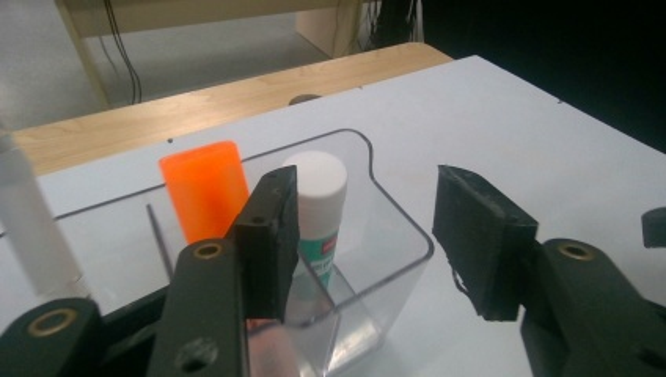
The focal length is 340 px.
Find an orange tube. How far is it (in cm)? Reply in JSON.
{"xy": [201, 170], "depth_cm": 10.6}
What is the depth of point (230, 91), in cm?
38.7
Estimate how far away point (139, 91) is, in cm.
153.5
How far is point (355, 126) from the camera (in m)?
0.33
